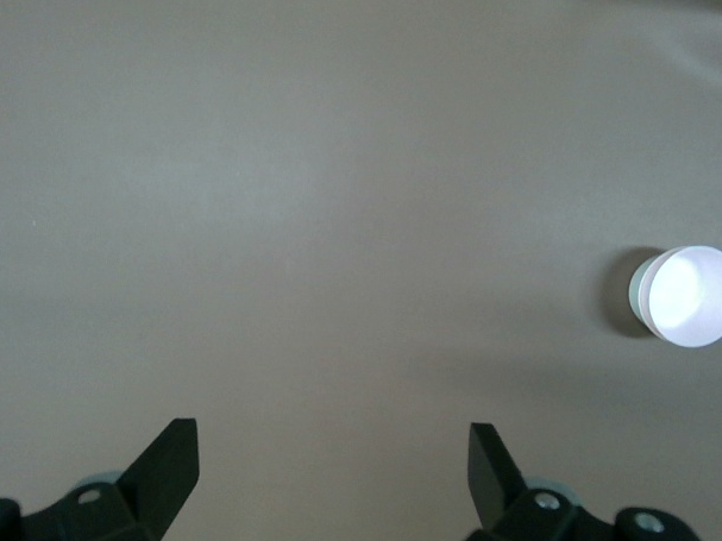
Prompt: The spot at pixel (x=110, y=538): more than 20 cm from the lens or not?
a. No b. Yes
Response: a.

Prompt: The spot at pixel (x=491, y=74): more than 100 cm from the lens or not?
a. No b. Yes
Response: a.

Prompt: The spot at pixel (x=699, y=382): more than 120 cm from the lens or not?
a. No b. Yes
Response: a.

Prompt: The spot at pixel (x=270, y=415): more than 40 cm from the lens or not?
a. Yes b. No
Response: a.

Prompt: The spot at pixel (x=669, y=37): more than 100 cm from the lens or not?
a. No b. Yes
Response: a.

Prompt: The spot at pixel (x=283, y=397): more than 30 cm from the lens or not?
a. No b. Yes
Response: b.

